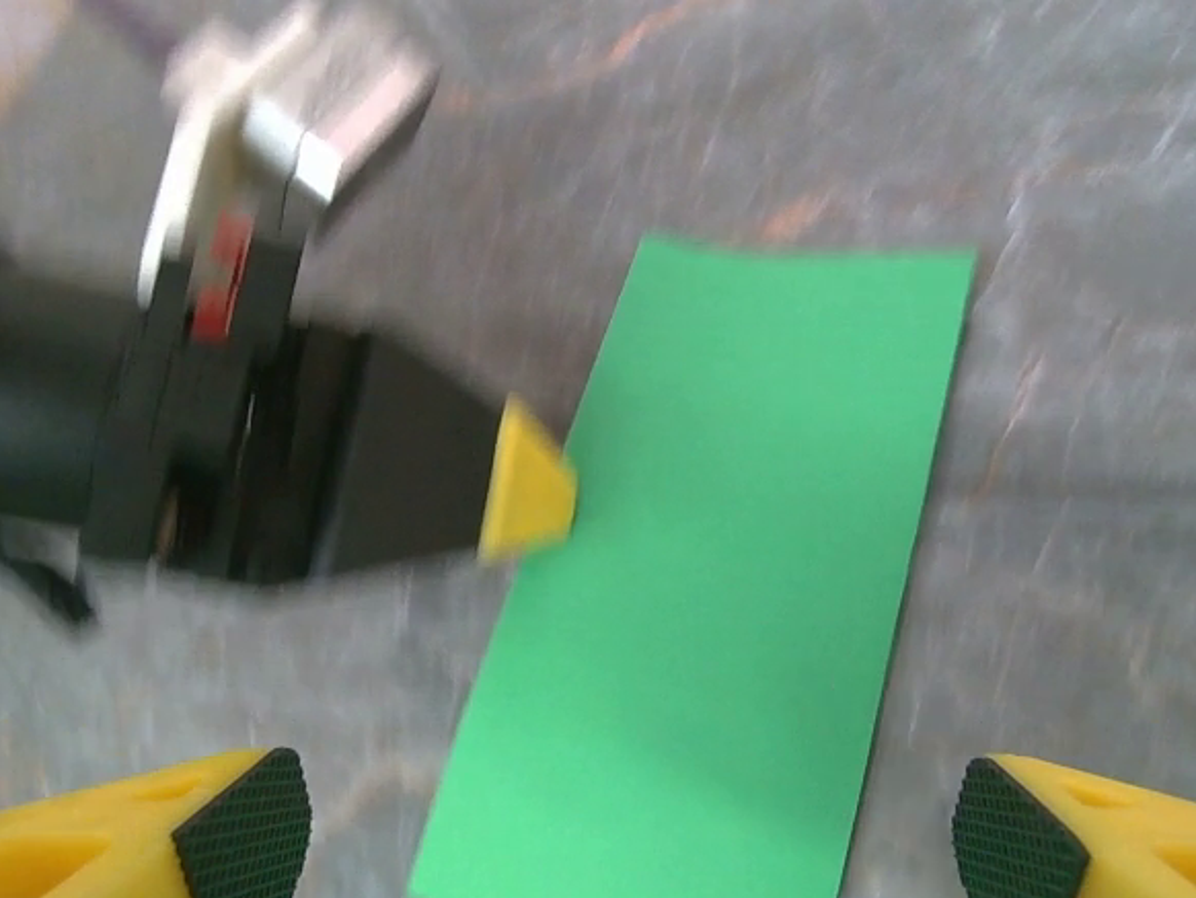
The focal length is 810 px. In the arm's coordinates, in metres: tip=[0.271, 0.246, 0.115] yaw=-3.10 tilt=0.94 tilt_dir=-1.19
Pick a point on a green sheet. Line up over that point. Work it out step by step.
Green sheet: pixel (642, 827)
Spot straight below the gripper: (818, 813)
Offset right in the picture ≈ -0.042 m
Offset up in the picture ≈ -0.002 m
Picture right, in the arm's axes = (cos(yaw), sin(yaw)) = (cos(-3.10), sin(-3.10)) = (-0.999, -0.042)
Picture up, in the arm's axes = (-sin(yaw), cos(yaw)) = (0.042, -0.999)
Move = offset right × picture right + offset up × picture up = -0.042 × (-0.999, -0.042) + (-0.002) × (0.042, -0.999) = (0.042, 0.004) m
Goal = tip + move = (0.271, 0.246) + (0.042, 0.004) = (0.313, 0.250) m
Distance to move = √(0.042² + 0.004²) = 0.042 m
Lined up to begin with (within 0.02 m)? 0.042 ≥ 0.02, so no
